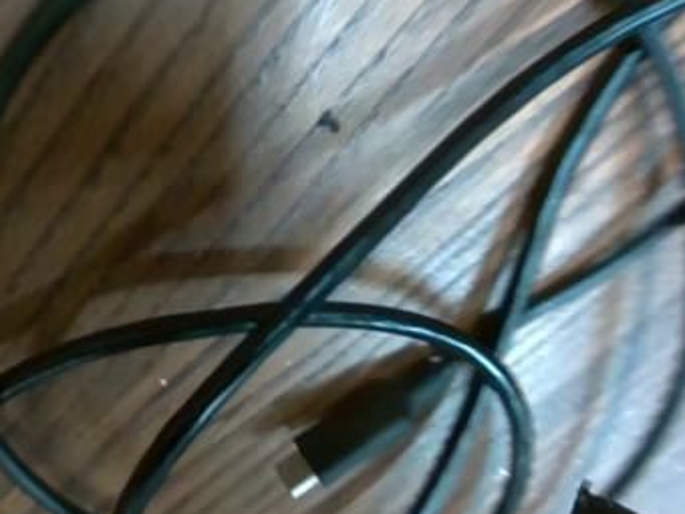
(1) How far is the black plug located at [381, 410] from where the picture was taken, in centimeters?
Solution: 13.7 cm
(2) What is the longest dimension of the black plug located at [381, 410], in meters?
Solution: 0.043 m
